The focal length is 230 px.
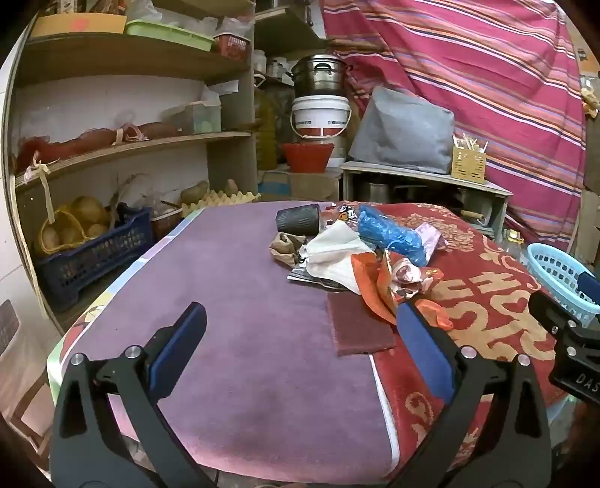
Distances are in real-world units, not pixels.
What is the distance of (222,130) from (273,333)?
3.018ft

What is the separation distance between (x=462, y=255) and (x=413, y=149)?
2.306ft

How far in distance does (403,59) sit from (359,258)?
131.2 cm

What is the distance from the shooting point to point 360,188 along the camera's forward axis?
1038mm

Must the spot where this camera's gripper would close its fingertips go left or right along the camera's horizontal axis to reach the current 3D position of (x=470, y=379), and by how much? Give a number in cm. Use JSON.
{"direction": "right", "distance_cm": 5.3}

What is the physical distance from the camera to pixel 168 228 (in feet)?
1.985

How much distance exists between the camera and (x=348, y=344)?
0.184 metres

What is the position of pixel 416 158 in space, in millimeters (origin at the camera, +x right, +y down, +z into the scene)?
(506, -349, 873)

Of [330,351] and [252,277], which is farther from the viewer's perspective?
[252,277]

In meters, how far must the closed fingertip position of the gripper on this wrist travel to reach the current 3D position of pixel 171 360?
0.079

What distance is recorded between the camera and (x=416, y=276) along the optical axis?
0.226 m

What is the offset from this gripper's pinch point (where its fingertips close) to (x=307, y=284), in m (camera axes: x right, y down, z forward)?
(0.009, 0.023, 0.162)

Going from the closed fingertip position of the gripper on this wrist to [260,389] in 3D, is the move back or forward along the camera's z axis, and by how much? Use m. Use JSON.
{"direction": "forward", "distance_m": 0.026}

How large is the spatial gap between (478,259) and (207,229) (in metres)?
0.535

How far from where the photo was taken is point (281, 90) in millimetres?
1116

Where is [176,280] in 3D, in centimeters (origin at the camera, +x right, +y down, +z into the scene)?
(-18.0, 6.1, 29.8)

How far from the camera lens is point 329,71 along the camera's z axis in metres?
0.904

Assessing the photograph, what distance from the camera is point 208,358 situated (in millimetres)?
182

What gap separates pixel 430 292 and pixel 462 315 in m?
0.055

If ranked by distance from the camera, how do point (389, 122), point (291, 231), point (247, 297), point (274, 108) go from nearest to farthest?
1. point (247, 297)
2. point (291, 231)
3. point (389, 122)
4. point (274, 108)

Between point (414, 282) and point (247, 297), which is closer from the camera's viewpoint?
point (414, 282)

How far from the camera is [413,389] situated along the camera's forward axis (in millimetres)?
143

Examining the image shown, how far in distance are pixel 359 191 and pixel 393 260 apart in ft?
2.848

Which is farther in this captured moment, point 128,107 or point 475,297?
point 128,107

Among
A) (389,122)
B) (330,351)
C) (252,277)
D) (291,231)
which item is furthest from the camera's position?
(389,122)

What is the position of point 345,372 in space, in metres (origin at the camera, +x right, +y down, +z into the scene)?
(0.038, 0.113, 0.170)

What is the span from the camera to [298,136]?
3.593 feet
